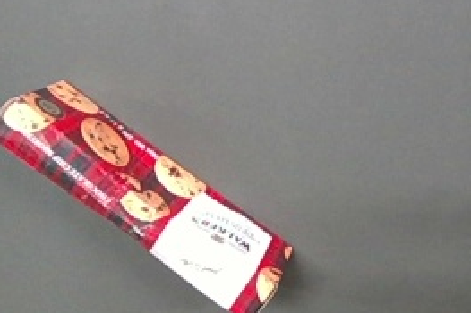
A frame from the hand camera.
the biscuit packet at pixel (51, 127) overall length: 23 cm
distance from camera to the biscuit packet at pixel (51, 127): 48 cm
